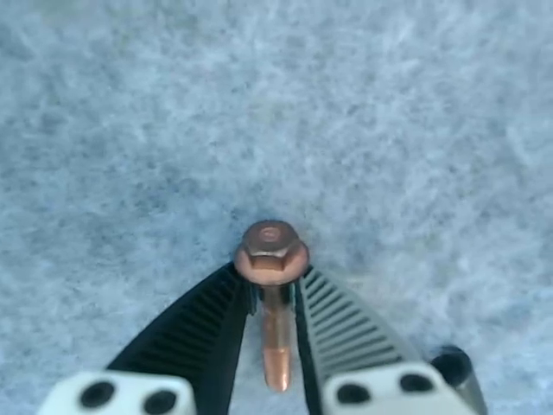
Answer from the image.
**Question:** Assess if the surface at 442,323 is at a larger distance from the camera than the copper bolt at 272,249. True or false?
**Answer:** true

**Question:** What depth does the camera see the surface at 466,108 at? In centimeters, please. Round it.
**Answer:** 9cm

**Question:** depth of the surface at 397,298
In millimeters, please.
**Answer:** 126mm

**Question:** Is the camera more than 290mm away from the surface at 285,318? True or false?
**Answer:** false

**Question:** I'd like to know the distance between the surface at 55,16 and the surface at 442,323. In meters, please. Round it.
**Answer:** 0.14m

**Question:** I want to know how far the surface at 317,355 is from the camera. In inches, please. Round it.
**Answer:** 3in

